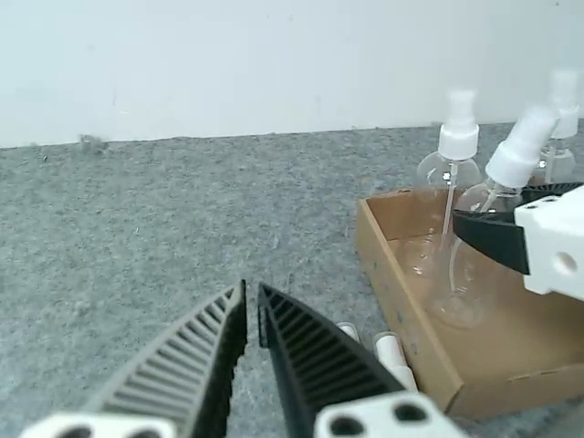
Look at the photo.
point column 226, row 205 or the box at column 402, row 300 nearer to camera the box at column 402, row 300
